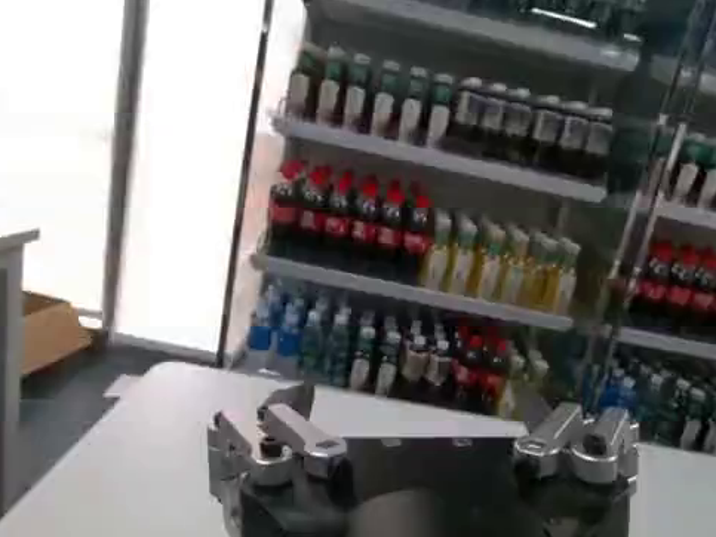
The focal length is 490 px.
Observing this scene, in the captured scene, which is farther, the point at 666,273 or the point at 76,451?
the point at 666,273

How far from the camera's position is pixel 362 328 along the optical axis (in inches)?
53.41

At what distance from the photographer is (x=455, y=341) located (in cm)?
138.3

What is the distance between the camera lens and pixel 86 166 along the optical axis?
192.2cm

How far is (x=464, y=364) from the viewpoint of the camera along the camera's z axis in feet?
4.396

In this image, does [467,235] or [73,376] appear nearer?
[467,235]

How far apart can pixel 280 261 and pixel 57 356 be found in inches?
40.99

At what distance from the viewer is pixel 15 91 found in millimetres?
1872

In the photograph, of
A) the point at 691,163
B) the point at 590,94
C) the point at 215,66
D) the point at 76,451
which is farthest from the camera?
the point at 215,66

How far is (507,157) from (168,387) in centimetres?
109.3

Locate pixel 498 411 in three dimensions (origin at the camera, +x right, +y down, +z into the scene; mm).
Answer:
(403, 408, 1366)

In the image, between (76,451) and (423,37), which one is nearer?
(76,451)

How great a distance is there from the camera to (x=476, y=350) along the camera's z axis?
1.335 m

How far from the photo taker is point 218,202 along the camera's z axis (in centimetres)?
191.5

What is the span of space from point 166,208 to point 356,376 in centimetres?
106.9

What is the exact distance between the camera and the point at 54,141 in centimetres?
190.7

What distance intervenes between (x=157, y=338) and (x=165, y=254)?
36.1 centimetres

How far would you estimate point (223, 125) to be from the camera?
6.094 ft

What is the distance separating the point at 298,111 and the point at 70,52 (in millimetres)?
1120

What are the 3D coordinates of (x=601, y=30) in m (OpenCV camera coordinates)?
(0.637, -0.623, 1.240)

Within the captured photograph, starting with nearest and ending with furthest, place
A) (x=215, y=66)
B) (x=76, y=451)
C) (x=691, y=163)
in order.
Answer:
(x=76, y=451), (x=691, y=163), (x=215, y=66)

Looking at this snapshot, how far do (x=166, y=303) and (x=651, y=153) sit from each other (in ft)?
5.782

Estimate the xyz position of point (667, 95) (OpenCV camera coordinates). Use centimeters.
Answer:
(72.0, -40.1, 108.8)
